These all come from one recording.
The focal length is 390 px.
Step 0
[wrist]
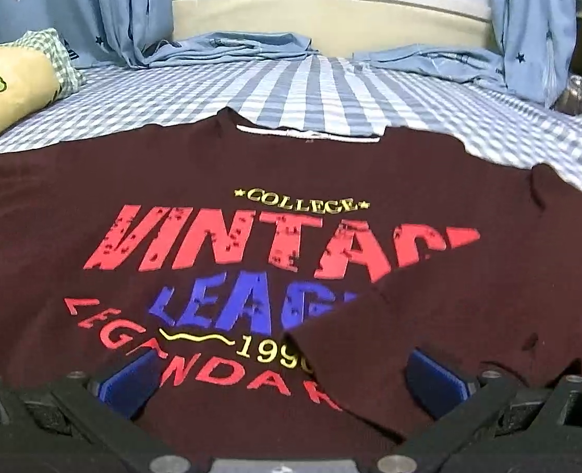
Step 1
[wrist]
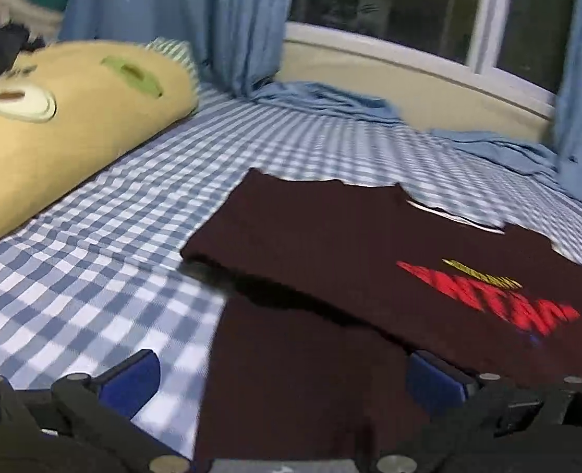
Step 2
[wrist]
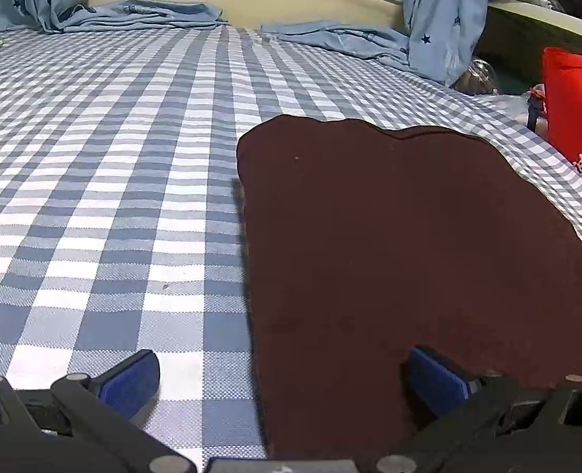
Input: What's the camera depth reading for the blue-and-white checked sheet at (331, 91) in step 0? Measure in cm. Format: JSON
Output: {"estimate_cm": 70.5}
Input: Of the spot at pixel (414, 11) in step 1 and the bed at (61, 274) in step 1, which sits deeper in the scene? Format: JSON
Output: {"estimate": "spot at pixel (414, 11) in step 1"}
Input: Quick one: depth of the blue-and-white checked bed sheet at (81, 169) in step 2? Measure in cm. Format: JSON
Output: {"estimate_cm": 28.9}
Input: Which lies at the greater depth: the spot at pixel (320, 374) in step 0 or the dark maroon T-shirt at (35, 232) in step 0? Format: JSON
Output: {"estimate": "dark maroon T-shirt at (35, 232) in step 0"}
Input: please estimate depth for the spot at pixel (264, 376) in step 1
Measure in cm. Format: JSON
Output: {"estimate_cm": 22.2}
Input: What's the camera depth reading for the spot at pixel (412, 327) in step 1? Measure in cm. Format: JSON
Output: {"estimate_cm": 26.4}
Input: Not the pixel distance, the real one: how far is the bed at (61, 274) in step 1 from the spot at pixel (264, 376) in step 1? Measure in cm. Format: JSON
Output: {"estimate_cm": 20.2}
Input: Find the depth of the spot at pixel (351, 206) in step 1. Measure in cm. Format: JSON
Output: {"estimate_cm": 50.2}
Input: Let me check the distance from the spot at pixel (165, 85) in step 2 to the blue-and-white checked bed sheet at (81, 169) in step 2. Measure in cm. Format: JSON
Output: {"estimate_cm": 26.6}
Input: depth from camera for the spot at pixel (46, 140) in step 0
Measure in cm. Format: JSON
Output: {"estimate_cm": 49.4}
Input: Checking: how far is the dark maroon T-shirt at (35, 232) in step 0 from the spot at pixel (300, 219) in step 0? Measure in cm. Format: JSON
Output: {"estimate_cm": 19.7}
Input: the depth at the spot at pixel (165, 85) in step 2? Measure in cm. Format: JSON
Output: {"estimate_cm": 50.3}
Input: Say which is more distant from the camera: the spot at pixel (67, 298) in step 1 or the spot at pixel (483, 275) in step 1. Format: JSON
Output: {"estimate": "spot at pixel (483, 275) in step 1"}
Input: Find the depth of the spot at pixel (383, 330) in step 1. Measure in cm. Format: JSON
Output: {"estimate_cm": 25.0}
